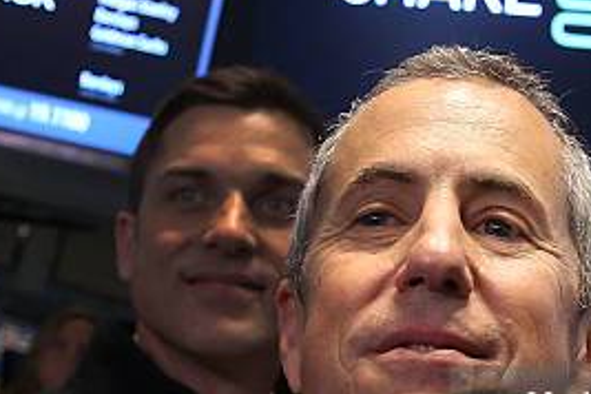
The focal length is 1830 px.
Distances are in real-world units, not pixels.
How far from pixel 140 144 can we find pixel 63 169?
343 mm

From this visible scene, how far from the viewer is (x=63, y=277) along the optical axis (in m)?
3.71

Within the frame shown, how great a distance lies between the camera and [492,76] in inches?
79.2

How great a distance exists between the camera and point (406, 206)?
6.12 ft

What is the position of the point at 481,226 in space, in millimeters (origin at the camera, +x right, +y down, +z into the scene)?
(189, 30, 1855)

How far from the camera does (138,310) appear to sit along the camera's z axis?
108 inches

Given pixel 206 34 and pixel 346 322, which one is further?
pixel 206 34

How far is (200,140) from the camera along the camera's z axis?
273 cm

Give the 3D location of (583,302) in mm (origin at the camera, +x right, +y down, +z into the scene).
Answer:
(303, 111, 1923)

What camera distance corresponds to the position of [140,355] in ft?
8.37

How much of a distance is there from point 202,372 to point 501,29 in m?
0.82

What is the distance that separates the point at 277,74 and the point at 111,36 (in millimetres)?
318

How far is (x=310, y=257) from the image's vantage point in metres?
1.92

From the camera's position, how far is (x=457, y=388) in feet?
5.50

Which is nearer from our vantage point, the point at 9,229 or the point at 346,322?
the point at 346,322

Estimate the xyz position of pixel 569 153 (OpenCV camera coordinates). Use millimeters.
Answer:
(299, -47, 1996)

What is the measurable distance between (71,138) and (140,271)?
47cm

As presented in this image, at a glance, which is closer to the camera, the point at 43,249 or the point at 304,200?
the point at 304,200

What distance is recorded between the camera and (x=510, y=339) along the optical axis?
1.79 metres

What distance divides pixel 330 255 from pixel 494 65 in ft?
1.05

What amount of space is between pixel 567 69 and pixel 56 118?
2.83 ft
